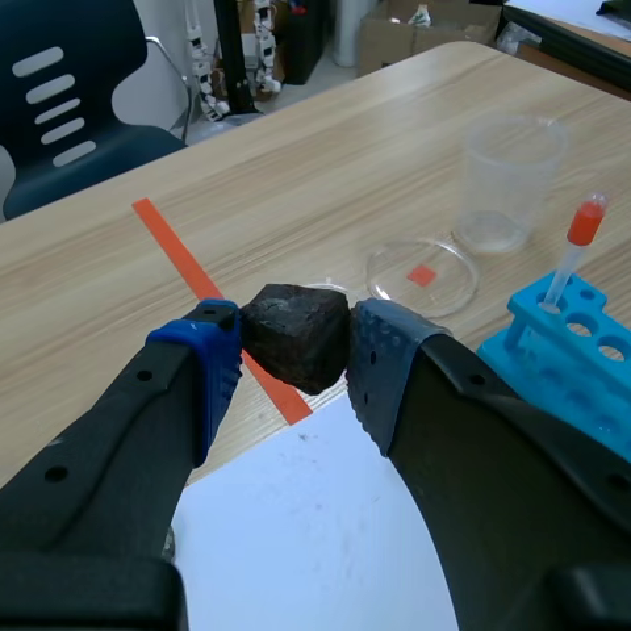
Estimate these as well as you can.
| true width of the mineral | 2.9 cm |
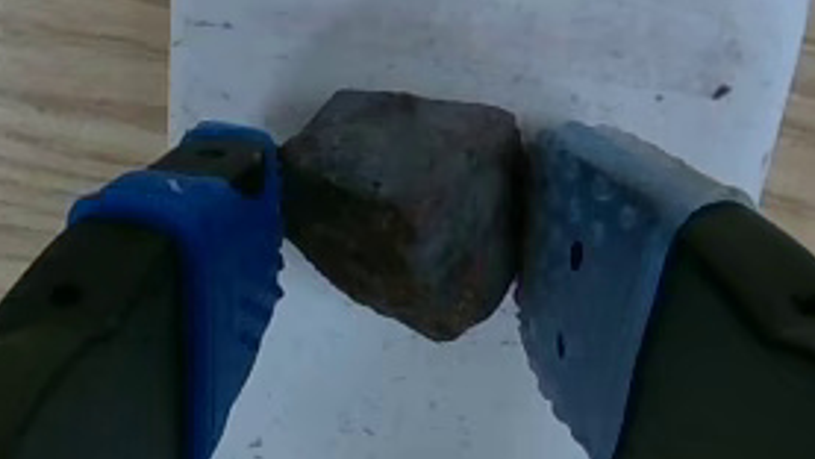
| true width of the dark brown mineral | 2.8 cm |
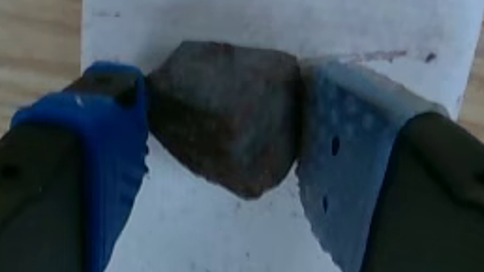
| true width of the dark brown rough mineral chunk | 2.8 cm |
